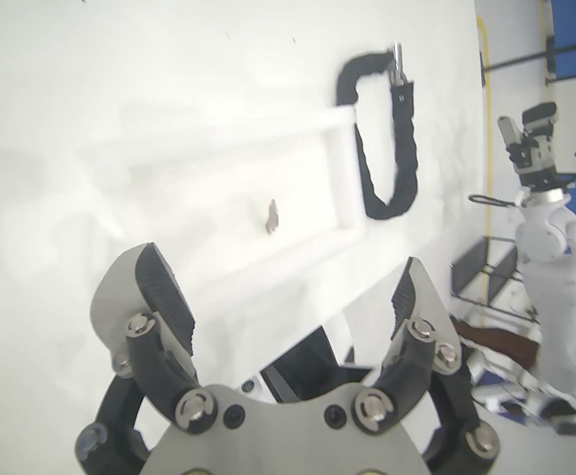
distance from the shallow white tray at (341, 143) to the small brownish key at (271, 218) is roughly 13 cm
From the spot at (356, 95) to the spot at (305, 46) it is 8 cm.
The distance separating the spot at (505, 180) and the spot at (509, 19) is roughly 167 cm.
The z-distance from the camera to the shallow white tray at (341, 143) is 29 cm.
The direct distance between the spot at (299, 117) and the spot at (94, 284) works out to 26 cm.
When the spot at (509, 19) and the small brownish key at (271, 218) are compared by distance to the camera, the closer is the small brownish key at (271, 218).
